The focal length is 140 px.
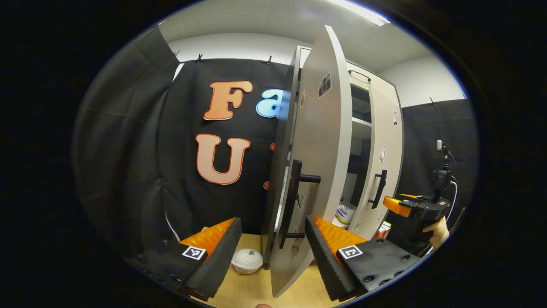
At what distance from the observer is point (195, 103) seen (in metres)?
0.728

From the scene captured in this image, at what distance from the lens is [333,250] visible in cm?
7.2

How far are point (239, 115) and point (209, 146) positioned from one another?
0.904 feet

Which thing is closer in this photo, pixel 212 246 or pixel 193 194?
pixel 212 246

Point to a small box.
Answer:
[382, 231]

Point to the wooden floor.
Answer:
(252, 291)

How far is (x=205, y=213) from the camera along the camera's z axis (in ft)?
2.609

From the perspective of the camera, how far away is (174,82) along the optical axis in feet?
2.147

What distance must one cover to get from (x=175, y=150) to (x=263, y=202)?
69.8 centimetres

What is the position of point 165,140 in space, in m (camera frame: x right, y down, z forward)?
(-0.713, -0.106, 0.695)

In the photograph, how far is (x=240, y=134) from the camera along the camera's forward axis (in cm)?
79.4

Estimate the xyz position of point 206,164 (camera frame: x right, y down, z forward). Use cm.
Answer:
(-40.7, 6.8, 76.4)

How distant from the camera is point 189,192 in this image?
0.764 meters

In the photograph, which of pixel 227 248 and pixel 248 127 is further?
pixel 248 127

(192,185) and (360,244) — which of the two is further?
(192,185)

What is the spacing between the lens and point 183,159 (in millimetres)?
745

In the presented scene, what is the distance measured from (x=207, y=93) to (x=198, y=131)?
0.966ft

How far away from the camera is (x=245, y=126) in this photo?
79.3 centimetres

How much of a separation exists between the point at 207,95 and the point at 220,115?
190 mm

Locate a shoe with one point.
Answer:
(346, 213)
